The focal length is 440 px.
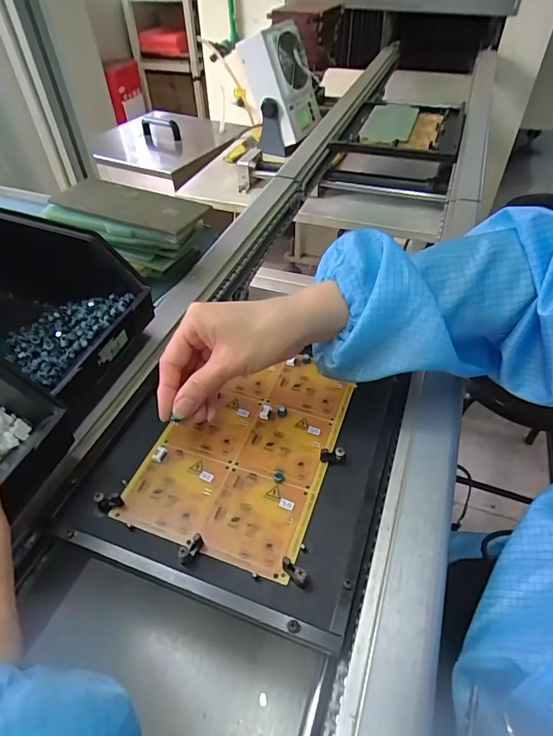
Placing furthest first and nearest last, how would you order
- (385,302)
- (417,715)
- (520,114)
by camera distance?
(520,114), (385,302), (417,715)

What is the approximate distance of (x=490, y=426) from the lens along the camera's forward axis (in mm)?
1253

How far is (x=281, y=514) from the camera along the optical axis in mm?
329

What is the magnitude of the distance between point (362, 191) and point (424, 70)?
93.0 cm

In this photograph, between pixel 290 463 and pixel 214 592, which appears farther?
pixel 290 463

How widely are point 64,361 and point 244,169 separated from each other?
716 millimetres

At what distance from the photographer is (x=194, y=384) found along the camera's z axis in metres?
0.330

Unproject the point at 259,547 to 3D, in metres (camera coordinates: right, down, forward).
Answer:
(-0.012, 0.127, 0.311)

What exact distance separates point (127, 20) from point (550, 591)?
9.244 ft

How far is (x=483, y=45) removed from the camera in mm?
1373

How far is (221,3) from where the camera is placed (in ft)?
4.058

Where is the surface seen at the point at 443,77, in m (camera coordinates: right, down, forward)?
(0.575, -1.002, 1.505)

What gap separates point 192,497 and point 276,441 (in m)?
0.082

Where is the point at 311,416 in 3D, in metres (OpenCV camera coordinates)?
(0.031, 0.044, 0.393)

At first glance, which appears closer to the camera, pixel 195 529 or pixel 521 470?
pixel 195 529

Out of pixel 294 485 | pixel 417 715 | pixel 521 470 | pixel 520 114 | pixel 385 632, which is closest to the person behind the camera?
pixel 417 715

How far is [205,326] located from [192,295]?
0.206 meters

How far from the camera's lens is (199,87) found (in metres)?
2.387

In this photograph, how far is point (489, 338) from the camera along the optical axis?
37.1cm

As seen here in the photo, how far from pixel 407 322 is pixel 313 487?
14.6 cm

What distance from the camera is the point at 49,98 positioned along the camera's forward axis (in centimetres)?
56.2

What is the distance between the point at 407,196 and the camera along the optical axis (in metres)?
0.861

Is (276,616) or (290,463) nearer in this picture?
(276,616)
